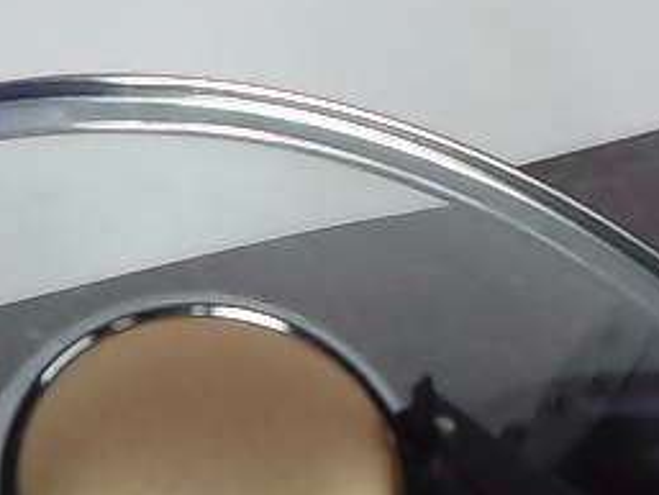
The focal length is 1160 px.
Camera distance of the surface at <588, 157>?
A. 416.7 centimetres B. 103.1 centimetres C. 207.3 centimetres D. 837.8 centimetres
B. 103.1 centimetres
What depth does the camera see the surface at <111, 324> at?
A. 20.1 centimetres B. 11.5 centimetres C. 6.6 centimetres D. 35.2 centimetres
B. 11.5 centimetres
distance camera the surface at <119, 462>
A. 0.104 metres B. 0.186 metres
A. 0.104 metres
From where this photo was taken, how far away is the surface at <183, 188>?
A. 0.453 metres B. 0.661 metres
B. 0.661 metres
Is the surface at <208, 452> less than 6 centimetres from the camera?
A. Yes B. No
B. No
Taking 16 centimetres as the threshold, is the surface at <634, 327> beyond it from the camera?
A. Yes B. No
A. Yes
